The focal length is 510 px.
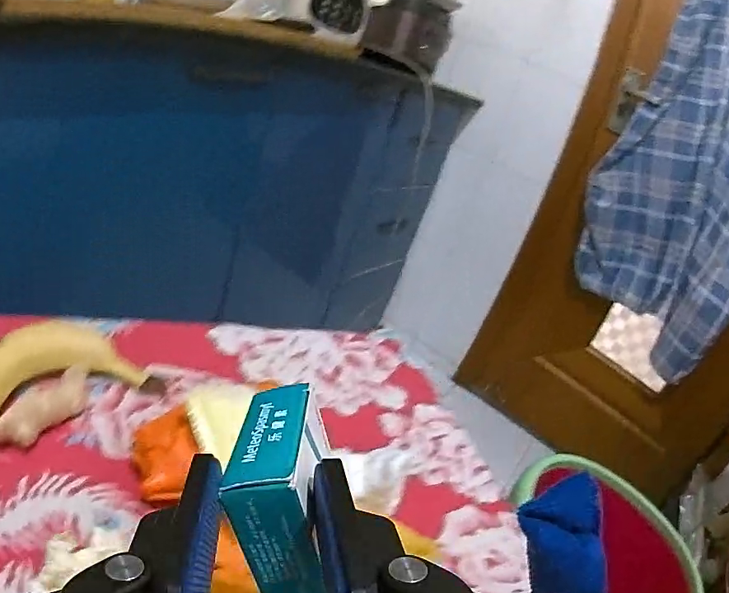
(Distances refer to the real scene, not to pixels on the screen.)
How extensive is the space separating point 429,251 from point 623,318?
1.972 ft

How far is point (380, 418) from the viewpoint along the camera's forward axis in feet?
1.384

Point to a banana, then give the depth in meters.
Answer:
[35,369], 0.298 meters

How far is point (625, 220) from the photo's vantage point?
3.869 ft

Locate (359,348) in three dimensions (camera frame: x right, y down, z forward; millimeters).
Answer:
(-5, 51, 504)

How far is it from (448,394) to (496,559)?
1.183 metres

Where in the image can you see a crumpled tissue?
(69,557)

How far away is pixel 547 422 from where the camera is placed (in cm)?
142.6

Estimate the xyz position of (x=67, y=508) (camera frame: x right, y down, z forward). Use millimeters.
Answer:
(-170, 123, 240)

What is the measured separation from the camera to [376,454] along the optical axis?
30.9 centimetres

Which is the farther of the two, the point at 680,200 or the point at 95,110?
the point at 680,200

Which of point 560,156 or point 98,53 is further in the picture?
point 560,156

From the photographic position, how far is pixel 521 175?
1.319m

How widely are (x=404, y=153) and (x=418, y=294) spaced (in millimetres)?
523

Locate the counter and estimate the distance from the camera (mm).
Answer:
(170, 18), 477 mm

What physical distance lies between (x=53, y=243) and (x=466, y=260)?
114.9 cm

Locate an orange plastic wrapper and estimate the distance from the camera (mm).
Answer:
(167, 459), 268 mm

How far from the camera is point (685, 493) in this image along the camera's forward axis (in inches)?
34.61

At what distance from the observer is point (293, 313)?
1.123 metres

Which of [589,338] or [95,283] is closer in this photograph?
[95,283]

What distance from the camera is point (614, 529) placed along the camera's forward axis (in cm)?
49.8

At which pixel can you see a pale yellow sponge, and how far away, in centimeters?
[218,414], 28.1 centimeters
